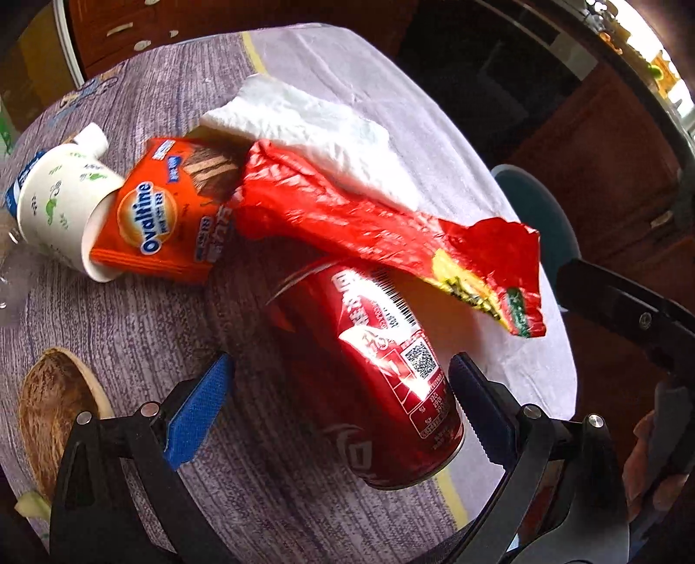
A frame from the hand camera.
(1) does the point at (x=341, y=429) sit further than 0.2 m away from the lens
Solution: No
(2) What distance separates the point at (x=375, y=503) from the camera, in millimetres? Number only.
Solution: 114
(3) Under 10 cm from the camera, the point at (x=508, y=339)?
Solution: No
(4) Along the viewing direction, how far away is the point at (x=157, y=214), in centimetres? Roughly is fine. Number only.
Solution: 10
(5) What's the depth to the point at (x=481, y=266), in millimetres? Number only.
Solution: 147
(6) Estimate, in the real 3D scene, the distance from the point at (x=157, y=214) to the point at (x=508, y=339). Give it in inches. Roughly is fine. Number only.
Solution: 9
